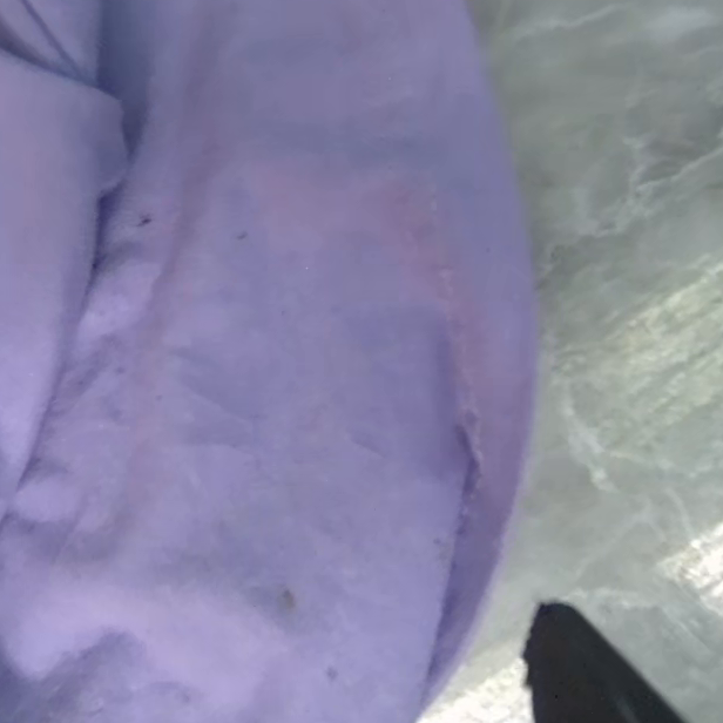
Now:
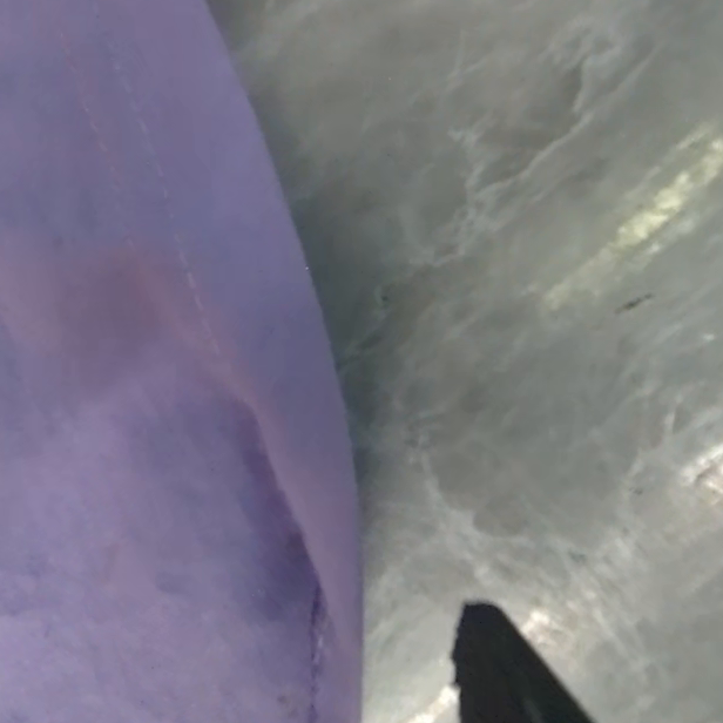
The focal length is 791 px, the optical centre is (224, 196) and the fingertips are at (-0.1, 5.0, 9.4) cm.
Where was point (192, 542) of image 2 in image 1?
[386, 410]
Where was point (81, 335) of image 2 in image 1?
[324, 240]
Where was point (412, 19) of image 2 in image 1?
[605, 51]
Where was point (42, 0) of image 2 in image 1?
out of view
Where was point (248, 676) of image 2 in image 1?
[414, 519]
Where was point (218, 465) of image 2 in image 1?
[414, 354]
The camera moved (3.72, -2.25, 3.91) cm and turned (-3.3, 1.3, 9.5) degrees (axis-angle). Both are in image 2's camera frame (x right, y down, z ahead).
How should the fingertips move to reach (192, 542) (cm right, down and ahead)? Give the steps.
Same point in image 1: (386, 410)
Lens distortion: small
With the camera's turn undone = (386, 410) rotated by (3.3, -1.3, -9.5) degrees = (394, 334)
Shift in y = 334 − 542 = -208 px
Pixels from centre = 334 − 196 = 138 px
Depth = (focal length × move down − pixels from centre × move ahead) ÷ shift = (791 × (-2.25) − 138 × 3.91) ÷ (-208) = (-1779.75 − 539.58) ÷ (-208) = -2319.33 ÷ (-208) = 11.2 cm
Right of the camera ≈ -0.5 cm
Down from the camera ≈ 4.6 cm
Offset = (right, down, depth) − fingertips = (-0.5, 4.6, 11.2) − (-0.1, 5.0, 9.4) = (-0.4, -0.4, 1.8) cm
Is that point where the fingertips would close? no
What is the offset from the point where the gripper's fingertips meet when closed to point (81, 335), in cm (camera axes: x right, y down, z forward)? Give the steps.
Same point in image 1: (324, 240)
Lens distortion: small
With the camera's turn undone = (324, 240) rotated by (3.3, -1.3, -9.5) degrees = (308, 179)
Shift in x = 308 − 81 = 227 px
Pixels from centre = 308 − 224 = 84 px
Depth = (focal length × move right − pixels from centre × move ahead) ÷ shift = (791 × 3.72 − 84 × 3.91) ÷ 227 = (2942.52 − 328.44) ÷ 227 = 2614.08 ÷ 227 = 11.5 cm
Right of the camera = (x − centre x) × depth ÷ focal length = (81 − 224) × 11.5 ÷ 791 = -2.1 cm
Down from the camera = (y − centre y) × depth ÷ focal length = (335 − 196) × 11.5 ÷ 791 = 2.0 cm
Offset = (right, down, depth) − fingertips = (-2.1, 2.0, 11.5) − (-0.1, 5.0, 9.4) = (-2.0, -3.0, 2.1) cm
Is that point where the fingertips would close? no
